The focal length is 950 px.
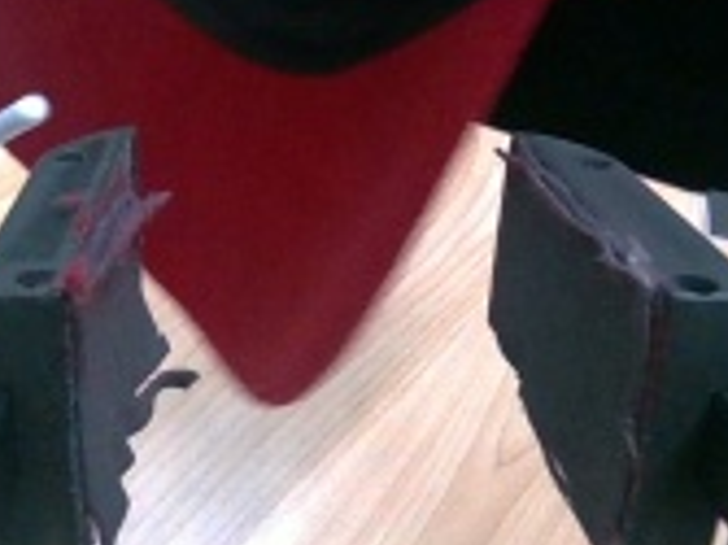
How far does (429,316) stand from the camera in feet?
1.403

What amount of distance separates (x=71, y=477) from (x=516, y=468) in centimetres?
29.8

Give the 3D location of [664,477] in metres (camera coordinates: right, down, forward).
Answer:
(0.024, 0.017, 0.084)

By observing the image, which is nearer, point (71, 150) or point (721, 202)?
point (71, 150)

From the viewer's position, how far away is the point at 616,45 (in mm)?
1345

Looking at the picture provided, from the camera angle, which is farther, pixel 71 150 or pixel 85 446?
pixel 71 150

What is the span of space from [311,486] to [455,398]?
7.5 cm

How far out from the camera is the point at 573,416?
94mm

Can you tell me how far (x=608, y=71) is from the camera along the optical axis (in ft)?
4.501

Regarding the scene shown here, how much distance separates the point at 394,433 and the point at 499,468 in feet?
0.129

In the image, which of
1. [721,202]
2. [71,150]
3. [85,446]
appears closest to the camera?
[85,446]

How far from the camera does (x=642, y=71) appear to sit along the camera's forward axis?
134.9 cm

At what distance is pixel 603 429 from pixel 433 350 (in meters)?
0.321

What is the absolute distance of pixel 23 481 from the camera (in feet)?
0.256

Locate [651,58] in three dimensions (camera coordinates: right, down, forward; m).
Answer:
(0.389, -0.294, 1.333)

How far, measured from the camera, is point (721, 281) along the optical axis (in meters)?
0.079

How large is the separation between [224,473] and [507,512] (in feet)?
0.324

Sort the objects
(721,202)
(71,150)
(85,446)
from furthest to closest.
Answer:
(721,202)
(71,150)
(85,446)

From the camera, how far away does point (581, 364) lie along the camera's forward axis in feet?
0.298

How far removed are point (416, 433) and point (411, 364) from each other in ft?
0.127

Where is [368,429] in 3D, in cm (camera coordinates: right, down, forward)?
(0.0, 5.8, 36.7)

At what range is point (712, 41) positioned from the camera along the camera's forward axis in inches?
50.39
